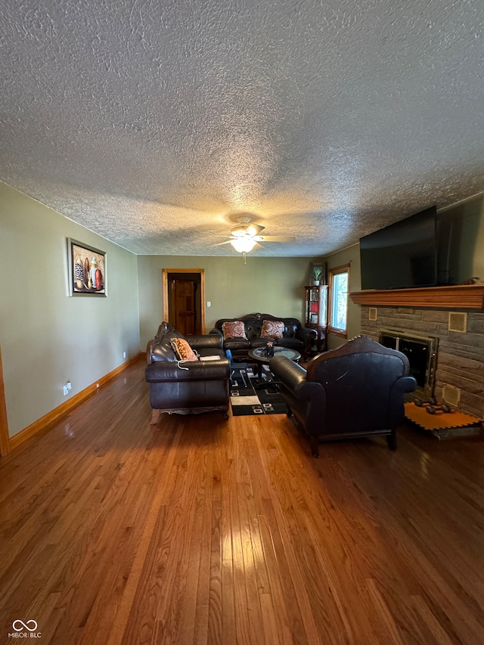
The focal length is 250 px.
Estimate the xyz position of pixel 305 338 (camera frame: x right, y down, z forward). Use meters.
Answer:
(1.40, 0.35, 5.66)

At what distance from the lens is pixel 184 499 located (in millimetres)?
1767

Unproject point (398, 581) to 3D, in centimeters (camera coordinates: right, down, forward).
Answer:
(76, 126, 124)

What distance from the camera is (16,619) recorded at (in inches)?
43.4

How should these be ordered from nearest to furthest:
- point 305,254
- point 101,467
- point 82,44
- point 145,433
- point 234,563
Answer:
point 82,44, point 234,563, point 101,467, point 145,433, point 305,254

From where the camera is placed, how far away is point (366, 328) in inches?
176

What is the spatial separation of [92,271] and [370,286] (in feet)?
14.0

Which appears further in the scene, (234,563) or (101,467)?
(101,467)

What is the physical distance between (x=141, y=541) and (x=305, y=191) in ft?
9.86

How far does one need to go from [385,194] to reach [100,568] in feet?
11.9

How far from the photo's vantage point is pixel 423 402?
3.06m

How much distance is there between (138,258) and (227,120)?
512 cm

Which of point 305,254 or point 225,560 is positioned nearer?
point 225,560

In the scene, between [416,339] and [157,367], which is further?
[416,339]

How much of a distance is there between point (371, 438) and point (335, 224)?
2.76 metres

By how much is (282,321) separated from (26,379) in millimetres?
4670

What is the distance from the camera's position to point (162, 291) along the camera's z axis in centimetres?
613

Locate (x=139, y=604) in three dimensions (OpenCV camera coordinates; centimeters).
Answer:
(-47, 128, 116)

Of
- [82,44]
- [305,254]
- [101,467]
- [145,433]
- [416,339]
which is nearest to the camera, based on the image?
[82,44]

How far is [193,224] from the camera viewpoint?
357cm

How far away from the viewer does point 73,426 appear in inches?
109

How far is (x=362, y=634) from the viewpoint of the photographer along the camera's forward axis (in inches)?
41.0

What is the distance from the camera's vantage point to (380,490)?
1.83 m
